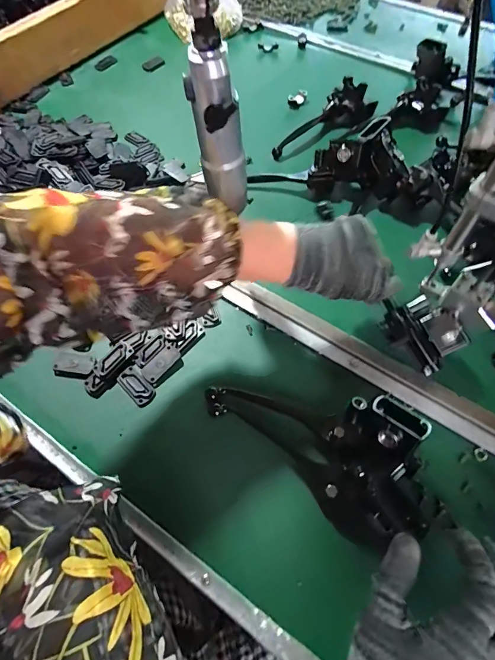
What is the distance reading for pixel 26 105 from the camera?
2.119 feet

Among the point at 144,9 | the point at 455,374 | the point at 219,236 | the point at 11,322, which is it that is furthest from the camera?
the point at 144,9

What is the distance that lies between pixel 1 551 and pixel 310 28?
1033 millimetres

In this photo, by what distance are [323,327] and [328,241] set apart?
13.7cm

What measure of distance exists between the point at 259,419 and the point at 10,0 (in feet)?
2.74

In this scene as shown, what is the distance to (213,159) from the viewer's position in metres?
0.31

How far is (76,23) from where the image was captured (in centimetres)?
66.9

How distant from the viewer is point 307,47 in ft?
2.42

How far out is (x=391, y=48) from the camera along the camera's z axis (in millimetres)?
750

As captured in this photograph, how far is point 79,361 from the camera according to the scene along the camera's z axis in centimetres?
41.2

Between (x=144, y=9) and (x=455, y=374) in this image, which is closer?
(x=455, y=374)

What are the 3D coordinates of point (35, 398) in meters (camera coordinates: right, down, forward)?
(-0.239, 0.077, 0.393)

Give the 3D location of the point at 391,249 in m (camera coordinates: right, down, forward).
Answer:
(0.205, -0.115, 0.494)

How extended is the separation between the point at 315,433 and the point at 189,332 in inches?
7.47

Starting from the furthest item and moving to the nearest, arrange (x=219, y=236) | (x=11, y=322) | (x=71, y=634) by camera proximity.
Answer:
(x=219, y=236), (x=11, y=322), (x=71, y=634)

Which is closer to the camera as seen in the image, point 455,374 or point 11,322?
point 11,322

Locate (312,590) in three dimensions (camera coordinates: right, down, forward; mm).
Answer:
(58, 233, 312)

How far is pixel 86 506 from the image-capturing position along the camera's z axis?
0.22 m

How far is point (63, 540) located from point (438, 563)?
316 mm

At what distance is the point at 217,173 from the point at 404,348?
0.918 ft

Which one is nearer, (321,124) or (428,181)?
(428,181)

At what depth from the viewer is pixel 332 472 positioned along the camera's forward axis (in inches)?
13.20

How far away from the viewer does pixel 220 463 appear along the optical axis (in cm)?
36.1
